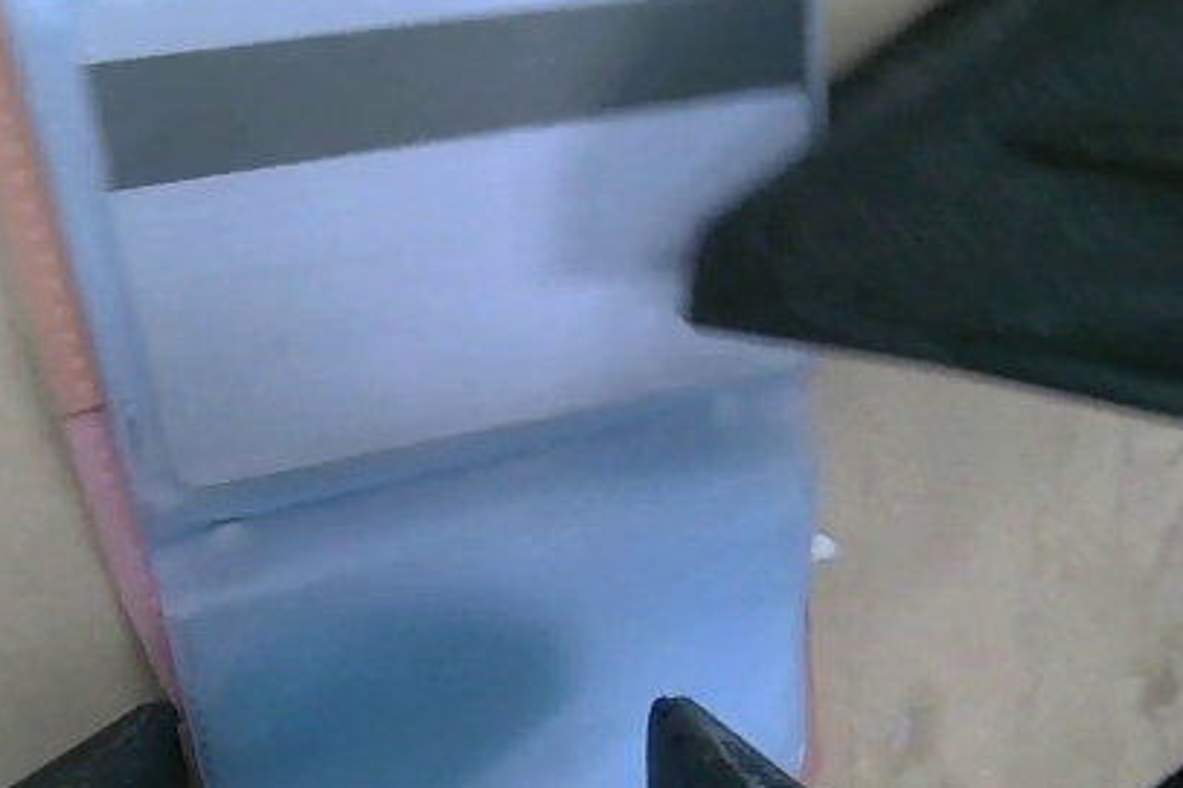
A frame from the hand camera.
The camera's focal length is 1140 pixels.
To move the view from the dark strip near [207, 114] over to the sleeved grey credit card near [388, 173], should the frame pan right or left? -> right
Packing a shelf left to right in the order shown in the photo, does the sleeved grey credit card near [388, 173] go in after or before the dark strip? -> after
